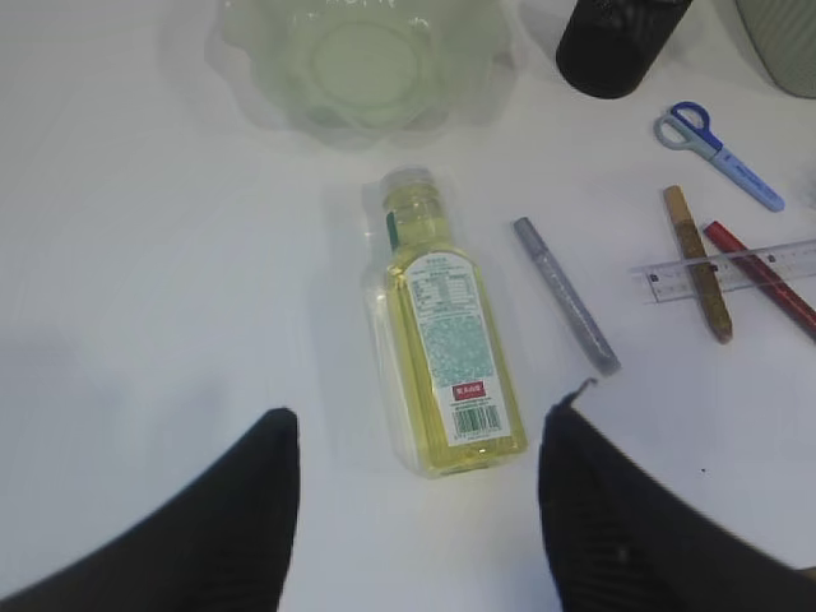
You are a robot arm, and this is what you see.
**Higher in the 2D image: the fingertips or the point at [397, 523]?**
The fingertips

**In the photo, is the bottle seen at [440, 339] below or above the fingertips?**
Above

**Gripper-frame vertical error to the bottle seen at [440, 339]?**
Down: 90 mm

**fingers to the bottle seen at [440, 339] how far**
249 mm

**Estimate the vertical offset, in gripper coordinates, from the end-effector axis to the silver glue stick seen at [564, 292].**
Down: 94 mm

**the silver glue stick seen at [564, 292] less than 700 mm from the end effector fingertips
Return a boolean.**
True

